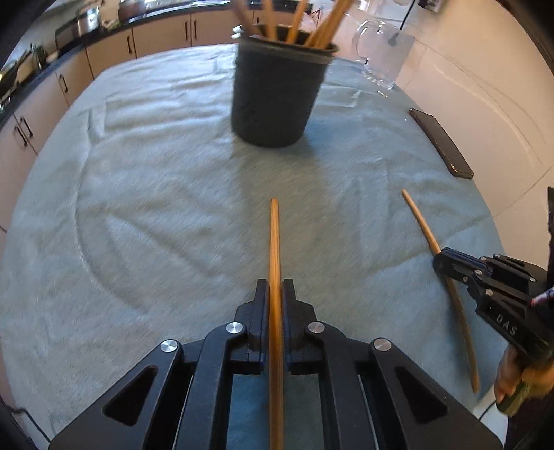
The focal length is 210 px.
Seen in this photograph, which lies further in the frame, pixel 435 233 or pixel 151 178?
pixel 435 233

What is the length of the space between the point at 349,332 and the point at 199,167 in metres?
0.17

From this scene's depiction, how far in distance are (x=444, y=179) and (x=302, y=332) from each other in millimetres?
295

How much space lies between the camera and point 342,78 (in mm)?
307

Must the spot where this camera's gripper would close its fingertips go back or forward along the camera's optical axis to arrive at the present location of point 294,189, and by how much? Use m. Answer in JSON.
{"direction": "forward", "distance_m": 0.037}

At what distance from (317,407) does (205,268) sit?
0.384ft

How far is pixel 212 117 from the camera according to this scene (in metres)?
0.20

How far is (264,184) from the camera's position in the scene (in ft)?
0.54

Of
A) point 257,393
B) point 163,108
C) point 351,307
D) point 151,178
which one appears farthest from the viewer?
point 163,108

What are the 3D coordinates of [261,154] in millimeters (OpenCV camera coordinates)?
(-12, -68, 180)

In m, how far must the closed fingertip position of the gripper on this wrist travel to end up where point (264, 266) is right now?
0.01

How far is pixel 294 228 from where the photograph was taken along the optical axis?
152 mm

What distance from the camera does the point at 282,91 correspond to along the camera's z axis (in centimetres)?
13.2

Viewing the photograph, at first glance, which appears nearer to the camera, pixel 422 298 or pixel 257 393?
pixel 257 393

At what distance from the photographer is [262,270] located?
13.5cm

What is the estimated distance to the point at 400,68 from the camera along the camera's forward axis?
300mm

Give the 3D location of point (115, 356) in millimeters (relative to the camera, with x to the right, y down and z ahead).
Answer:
(-103, 81, 90)

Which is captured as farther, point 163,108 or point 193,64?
point 193,64

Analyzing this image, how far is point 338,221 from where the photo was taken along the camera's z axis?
0.16 m

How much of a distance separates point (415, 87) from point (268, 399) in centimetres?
73.2

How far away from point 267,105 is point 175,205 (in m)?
0.10

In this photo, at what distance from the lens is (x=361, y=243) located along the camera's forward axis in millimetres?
155

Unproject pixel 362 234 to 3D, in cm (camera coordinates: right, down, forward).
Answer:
(6.9, 0.3, 15.9)

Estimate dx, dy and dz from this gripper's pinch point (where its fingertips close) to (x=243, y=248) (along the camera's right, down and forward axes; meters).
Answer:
(-0.021, -0.023, 0.009)

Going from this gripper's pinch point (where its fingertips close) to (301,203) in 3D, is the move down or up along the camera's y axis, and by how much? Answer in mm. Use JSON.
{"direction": "up", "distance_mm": 56}

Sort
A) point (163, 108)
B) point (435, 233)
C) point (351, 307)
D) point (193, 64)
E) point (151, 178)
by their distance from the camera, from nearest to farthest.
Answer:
point (351, 307), point (151, 178), point (435, 233), point (163, 108), point (193, 64)

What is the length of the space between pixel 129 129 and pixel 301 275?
0.23 m
